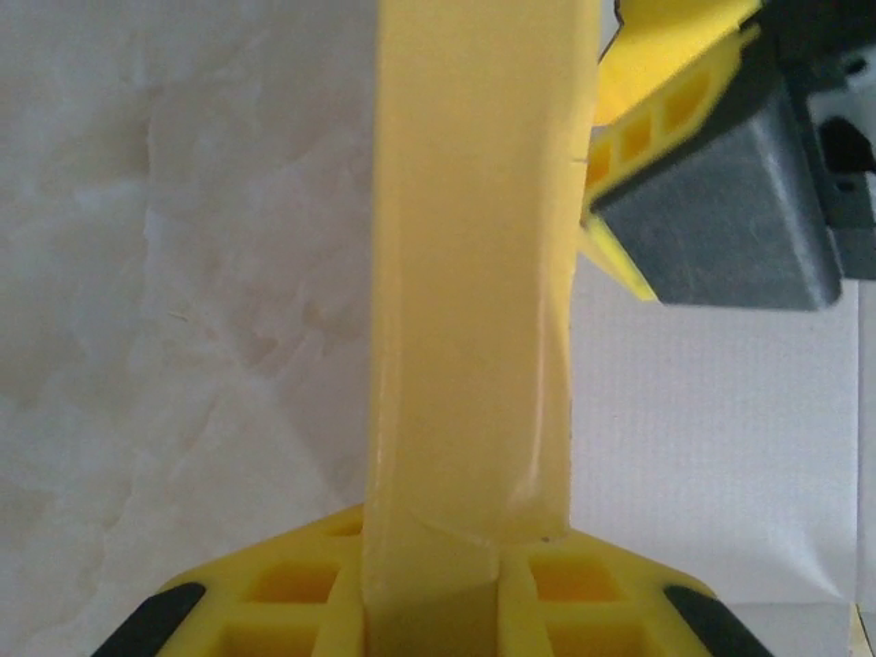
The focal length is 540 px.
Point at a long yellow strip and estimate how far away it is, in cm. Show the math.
Pixel: (487, 81)
Edges: (374, 325), (567, 330)
Apparent size = √((567 − 374)² + (330 − 325)²) = 193 px
True size ≈ 2.3 cm
Depth = focal length × true size / apparent size = 540 × 2.3 / 193 = 6.4 cm
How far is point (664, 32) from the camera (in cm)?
13.6
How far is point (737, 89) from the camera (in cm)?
8.8
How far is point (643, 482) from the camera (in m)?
0.199
